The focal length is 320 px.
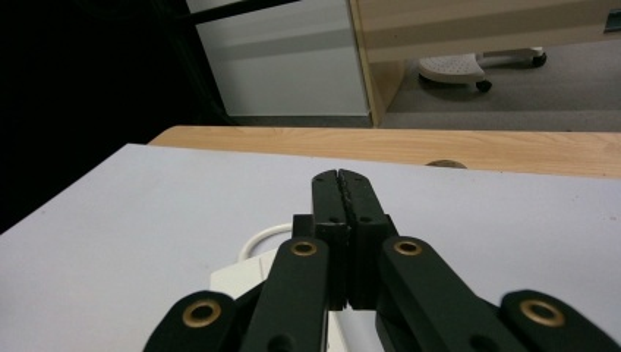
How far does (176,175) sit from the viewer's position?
1.478ft

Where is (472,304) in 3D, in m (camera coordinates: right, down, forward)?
(0.028, 0.022, 0.054)

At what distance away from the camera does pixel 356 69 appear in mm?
1429

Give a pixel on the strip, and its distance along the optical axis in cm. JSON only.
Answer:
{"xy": [236, 277], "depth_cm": 24.4}

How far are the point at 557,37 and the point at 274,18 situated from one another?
1089 mm

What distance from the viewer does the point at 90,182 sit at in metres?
0.51

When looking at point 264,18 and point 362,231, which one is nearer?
point 362,231

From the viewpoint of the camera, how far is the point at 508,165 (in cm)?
32.0

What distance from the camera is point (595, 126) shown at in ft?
3.87

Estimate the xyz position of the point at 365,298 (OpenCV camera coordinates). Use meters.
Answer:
(0.014, 0.030, 0.078)

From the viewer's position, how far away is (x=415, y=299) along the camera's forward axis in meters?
0.06

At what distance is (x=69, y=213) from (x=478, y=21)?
52.45 inches

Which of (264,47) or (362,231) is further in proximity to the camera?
(264,47)

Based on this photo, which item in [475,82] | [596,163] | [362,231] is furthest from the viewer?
[475,82]

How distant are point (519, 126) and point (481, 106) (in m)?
0.23

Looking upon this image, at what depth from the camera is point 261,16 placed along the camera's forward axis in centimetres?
144.7

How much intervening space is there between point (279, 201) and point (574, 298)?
0.25 metres

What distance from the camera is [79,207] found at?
456 millimetres
